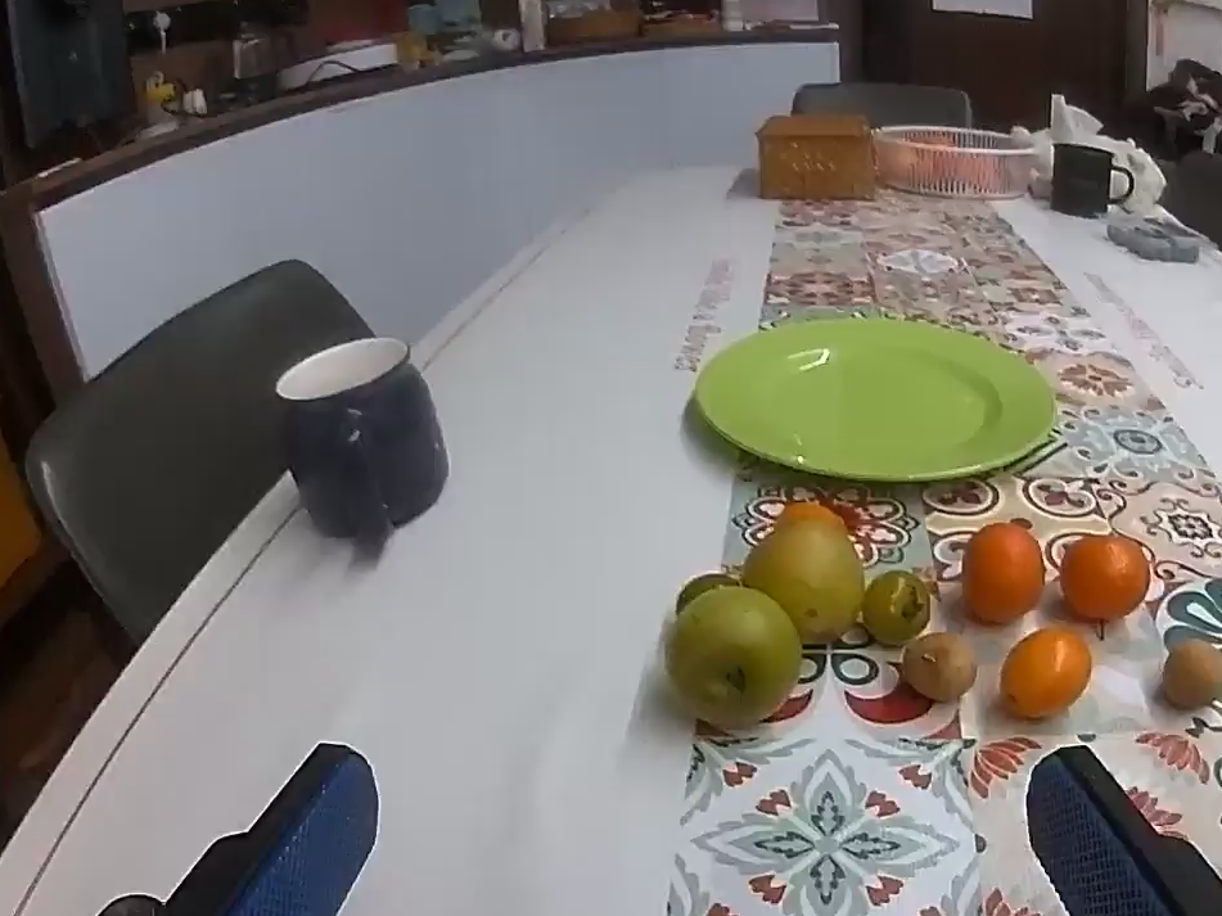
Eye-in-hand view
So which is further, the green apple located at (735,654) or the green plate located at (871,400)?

The green plate is further.

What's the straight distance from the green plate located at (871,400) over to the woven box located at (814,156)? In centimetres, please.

64.5 cm

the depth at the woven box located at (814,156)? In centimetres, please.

Close to 97.3 cm.

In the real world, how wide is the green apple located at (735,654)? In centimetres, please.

About 4.8 cm.

